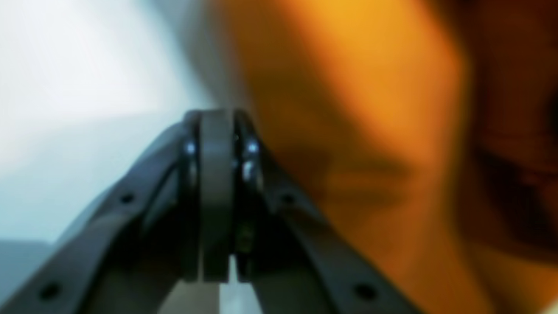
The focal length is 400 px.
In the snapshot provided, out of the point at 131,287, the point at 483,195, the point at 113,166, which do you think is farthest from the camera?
the point at 483,195

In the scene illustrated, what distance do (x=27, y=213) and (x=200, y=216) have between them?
1.82 inches

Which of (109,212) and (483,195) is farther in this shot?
(483,195)

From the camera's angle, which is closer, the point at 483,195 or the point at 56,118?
the point at 56,118

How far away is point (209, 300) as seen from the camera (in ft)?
0.388

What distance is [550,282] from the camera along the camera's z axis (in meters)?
0.191

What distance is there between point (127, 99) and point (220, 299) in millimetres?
65

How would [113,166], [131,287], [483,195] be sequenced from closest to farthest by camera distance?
[131,287]
[113,166]
[483,195]

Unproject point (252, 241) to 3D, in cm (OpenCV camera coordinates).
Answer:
(-0.7, 2.0, 9.6)

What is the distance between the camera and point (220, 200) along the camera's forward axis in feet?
0.300

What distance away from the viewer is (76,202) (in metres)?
0.100

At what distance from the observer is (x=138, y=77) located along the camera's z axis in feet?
0.354

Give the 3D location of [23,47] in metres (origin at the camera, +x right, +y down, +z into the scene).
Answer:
(-0.065, -0.028, 0.093)

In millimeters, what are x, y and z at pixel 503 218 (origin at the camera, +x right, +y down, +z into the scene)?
(90, 25, 181)

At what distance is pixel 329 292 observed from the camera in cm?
6.4

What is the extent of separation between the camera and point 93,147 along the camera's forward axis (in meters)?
0.102

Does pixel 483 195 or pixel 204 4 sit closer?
pixel 204 4

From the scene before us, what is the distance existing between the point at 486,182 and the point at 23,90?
0.171 metres

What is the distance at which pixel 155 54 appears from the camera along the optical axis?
11.0 cm

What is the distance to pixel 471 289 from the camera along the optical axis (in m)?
0.179

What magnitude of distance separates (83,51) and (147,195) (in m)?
0.047

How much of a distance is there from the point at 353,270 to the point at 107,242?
0.143 ft

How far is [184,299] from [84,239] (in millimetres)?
53
